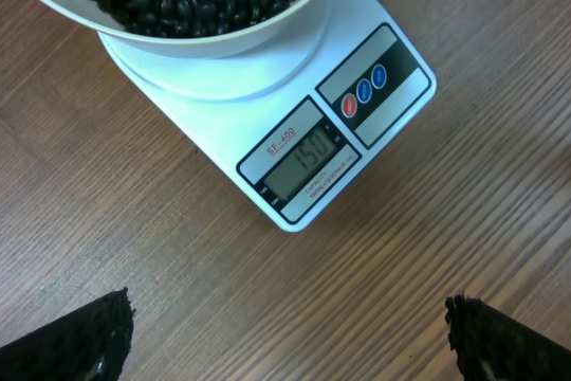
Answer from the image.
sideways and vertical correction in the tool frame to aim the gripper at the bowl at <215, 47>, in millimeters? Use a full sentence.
Aligning the claw with the bowl at <215, 47> in the gripper's frame takes 34 mm to the left and 63 mm up.
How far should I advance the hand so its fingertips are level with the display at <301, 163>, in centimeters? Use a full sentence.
The fingertips would draw level with the display at <301, 163> after a forward move of 14.1 cm.
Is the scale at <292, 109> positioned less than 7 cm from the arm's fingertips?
no
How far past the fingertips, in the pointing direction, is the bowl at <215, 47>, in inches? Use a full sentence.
The forward offset of the bowl at <215, 47> from the gripper's fingertips along the approach axis is 3.3 in.
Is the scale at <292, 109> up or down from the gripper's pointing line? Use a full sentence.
In the gripper frame, the vertical direction toward the scale at <292, 109> is up.
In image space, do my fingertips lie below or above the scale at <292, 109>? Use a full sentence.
In the image, the fingertips are below the scale at <292, 109>.
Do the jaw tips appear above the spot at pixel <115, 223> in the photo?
No.
